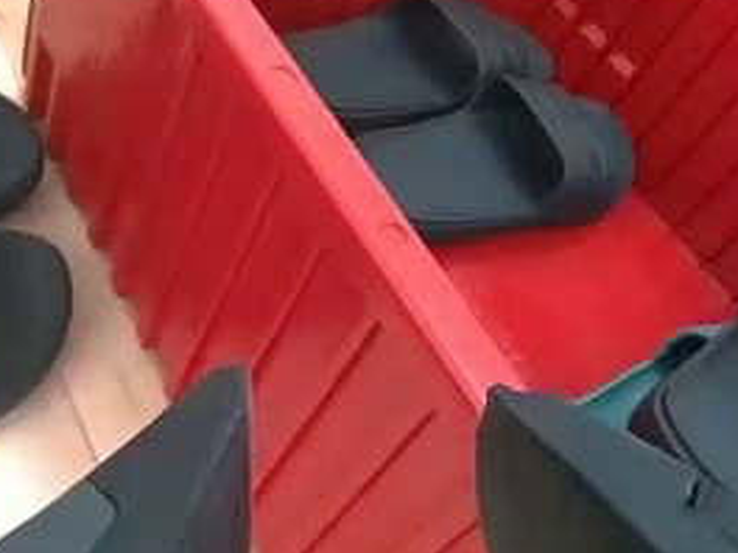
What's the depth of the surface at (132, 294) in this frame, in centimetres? 43.6 cm or so.
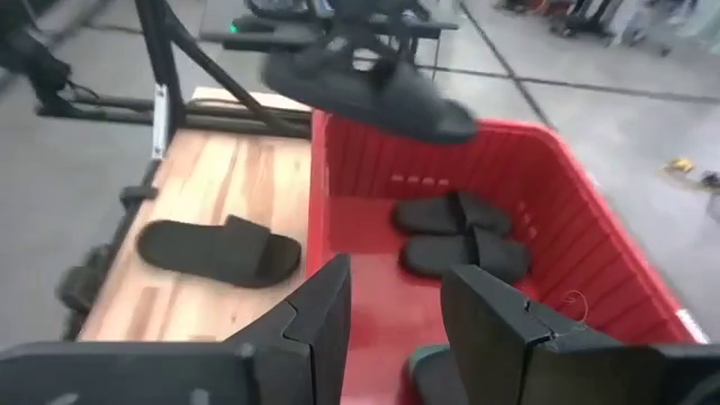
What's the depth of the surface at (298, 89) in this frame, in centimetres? 37.1 cm or so.
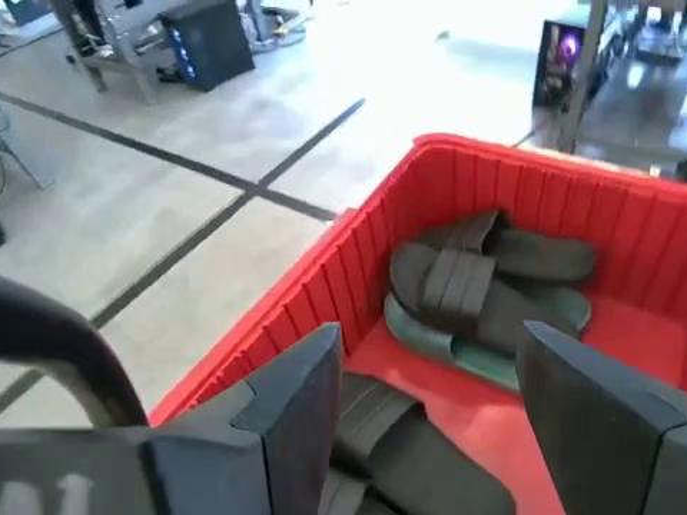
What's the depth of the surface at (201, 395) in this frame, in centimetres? 42.5 cm or so.
